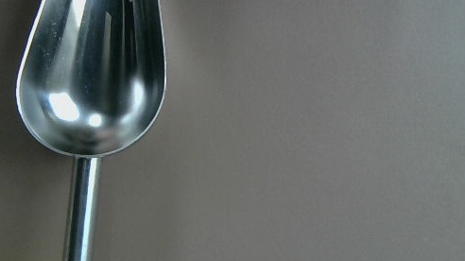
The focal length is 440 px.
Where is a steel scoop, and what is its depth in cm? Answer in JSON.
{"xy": [94, 81], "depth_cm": 30.6}
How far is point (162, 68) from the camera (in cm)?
29.2
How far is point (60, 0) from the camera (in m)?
0.302
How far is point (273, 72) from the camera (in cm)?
32.7
